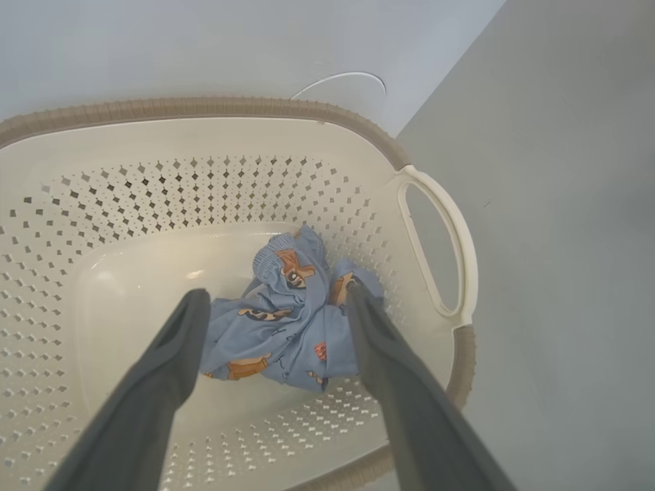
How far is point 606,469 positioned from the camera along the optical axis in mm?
374

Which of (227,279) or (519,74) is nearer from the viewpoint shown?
(227,279)

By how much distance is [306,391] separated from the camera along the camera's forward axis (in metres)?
0.288

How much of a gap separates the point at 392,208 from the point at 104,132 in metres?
0.200

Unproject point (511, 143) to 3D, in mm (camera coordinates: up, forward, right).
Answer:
(139, 495, 249)

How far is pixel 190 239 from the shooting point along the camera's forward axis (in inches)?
12.60

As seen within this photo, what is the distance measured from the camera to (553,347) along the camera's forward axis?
1.324 ft

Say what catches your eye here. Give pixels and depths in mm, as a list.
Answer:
- basket [49,271]: 229 mm
- clothes [281,327]: 253 mm

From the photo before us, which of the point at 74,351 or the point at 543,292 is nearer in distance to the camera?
the point at 74,351

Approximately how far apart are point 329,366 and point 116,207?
0.202 metres

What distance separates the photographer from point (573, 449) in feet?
1.215

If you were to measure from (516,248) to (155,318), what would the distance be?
405 mm

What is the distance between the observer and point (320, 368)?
253 millimetres

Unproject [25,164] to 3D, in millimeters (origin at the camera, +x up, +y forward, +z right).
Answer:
(47, 180, -176)

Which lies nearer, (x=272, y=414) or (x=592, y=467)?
(x=272, y=414)

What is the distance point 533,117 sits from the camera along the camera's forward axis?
1.737ft

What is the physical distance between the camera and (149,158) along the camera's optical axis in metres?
0.227

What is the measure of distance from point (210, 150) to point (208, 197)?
2.13 inches
